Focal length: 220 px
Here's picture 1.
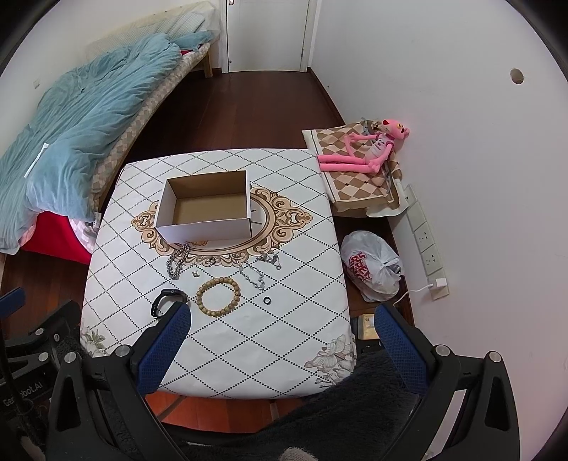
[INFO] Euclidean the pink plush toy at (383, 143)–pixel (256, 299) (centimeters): 77
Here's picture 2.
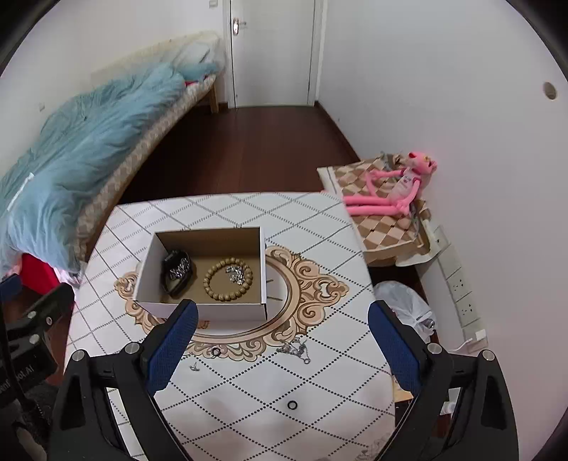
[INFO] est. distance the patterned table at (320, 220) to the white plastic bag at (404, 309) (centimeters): 45
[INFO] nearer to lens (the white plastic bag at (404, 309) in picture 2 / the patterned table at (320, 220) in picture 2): patterned table
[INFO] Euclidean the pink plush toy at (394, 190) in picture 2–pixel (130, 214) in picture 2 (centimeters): 85
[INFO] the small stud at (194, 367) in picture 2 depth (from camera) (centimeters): 26
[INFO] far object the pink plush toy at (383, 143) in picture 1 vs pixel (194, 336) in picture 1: pink plush toy at (383, 143) in picture 1
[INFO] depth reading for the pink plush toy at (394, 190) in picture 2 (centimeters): 73
